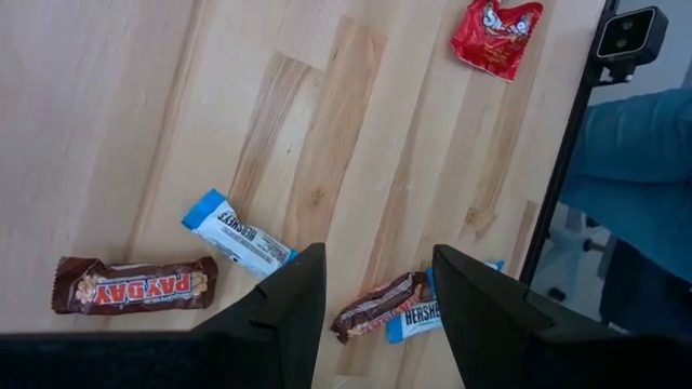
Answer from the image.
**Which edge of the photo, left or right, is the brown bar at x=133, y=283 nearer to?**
left

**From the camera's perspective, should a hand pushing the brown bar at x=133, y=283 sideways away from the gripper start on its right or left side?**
right

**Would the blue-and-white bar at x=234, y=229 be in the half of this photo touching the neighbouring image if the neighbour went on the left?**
yes

